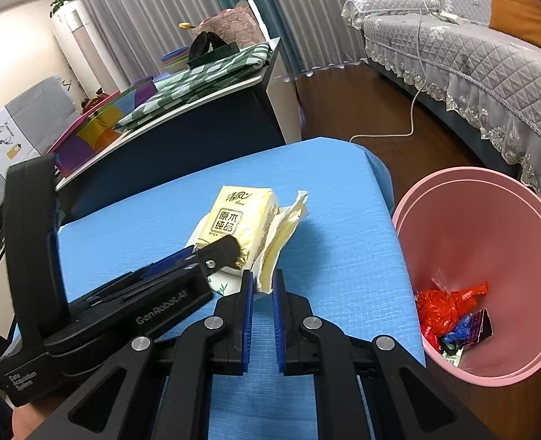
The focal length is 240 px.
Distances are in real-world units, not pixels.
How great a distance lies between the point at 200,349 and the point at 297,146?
0.276 m

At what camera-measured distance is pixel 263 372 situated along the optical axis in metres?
0.131

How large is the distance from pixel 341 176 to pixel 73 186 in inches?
20.83

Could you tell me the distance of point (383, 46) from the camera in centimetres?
87.5

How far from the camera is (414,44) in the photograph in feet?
1.867

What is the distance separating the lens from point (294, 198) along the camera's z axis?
0.234 metres

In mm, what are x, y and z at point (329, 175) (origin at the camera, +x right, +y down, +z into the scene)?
(61, -46, 239)

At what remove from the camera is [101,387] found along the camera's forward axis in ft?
0.134

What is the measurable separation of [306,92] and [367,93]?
0.435 metres

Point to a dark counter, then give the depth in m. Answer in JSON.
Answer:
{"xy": [204, 121], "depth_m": 0.287}

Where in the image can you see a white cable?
(392,135)

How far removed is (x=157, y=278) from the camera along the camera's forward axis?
0.325 ft

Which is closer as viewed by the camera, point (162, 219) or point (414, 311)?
point (414, 311)

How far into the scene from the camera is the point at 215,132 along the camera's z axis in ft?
0.981

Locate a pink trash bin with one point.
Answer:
(493, 237)

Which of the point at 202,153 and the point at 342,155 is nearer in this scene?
the point at 342,155

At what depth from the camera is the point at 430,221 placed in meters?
0.256

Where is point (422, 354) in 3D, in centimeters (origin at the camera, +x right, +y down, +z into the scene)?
(9.3, 8.1, 10.4)

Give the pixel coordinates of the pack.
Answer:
(235,218)

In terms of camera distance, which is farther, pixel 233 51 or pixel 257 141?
pixel 233 51

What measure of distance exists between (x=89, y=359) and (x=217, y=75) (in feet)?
1.013
